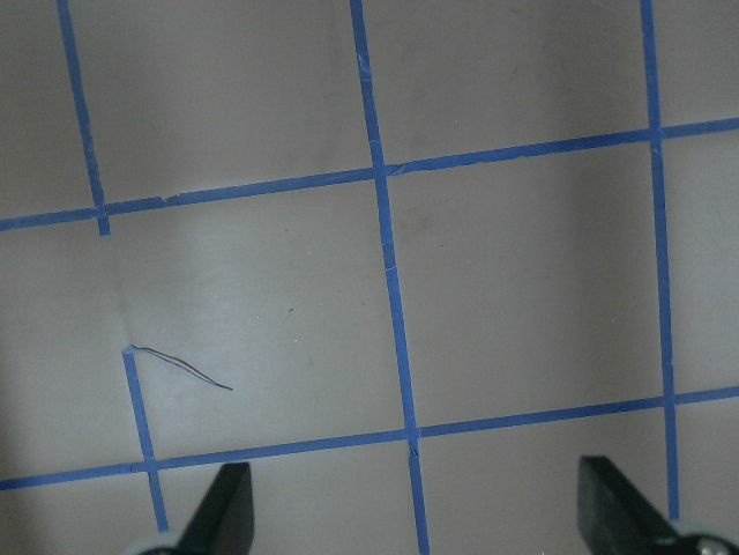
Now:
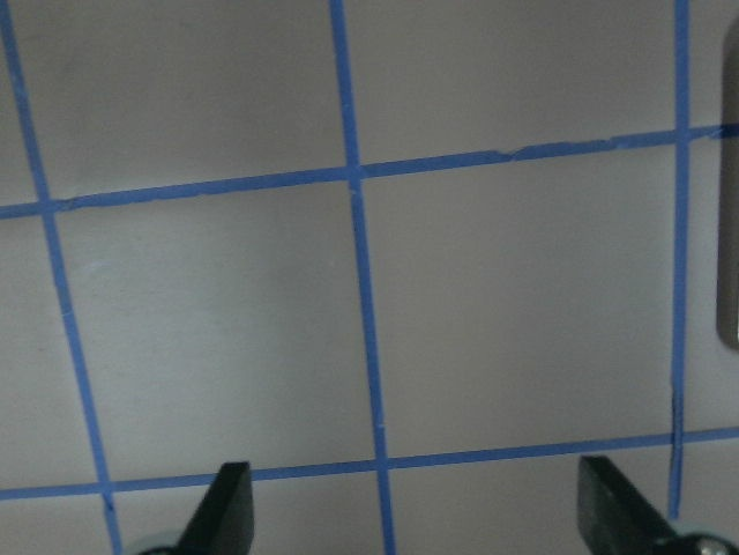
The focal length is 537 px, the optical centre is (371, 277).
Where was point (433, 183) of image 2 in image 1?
[723, 141]
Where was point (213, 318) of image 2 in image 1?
[522, 269]
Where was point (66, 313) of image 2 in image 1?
[388, 269]
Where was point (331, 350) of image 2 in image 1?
[627, 295]
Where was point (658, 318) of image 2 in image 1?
out of view
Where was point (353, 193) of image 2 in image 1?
[655, 152]
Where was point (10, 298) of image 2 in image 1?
[338, 257]
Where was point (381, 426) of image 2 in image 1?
[669, 364]
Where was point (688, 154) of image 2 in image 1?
out of view
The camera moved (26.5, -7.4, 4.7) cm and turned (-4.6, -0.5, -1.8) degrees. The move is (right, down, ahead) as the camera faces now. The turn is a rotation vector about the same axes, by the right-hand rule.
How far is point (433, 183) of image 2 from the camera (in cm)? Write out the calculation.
In image 1: (723, 141)
Lens distortion: small
With the camera's turn undone = (723, 141) rotated by (4.6, 0.5, 1.8) degrees = (743, 105)
Parallax in x = 743 - 433 = 310 px
Pixels from centre = 743 - 371 = 372 px
Depth = (focal length × move right - pixels from centre × move ahead) / parallax = (537 × 26.5 - 372 × 4.7) / 310 = (14230.5 - 1748.4) / 310 = 12482.1 / 310 = 40.3 cm
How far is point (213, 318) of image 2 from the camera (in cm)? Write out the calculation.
In image 1: (522, 269)
Lens distortion: small
With the camera's turn undone = (522, 269) rotated by (4.6, 0.5, 1.8) degrees = (529, 231)
Parallax in x = 529 - 213 = 316 px
Pixels from centre = 529 - 371 = 158 px
Depth = (focal length × move right - pixels from centre × move ahead) / parallax = (537 × 26.5 - 158 × 4.7) / 316 = (14230.5 - 742.6) / 316 = 13487.9 / 316 = 42.7 cm
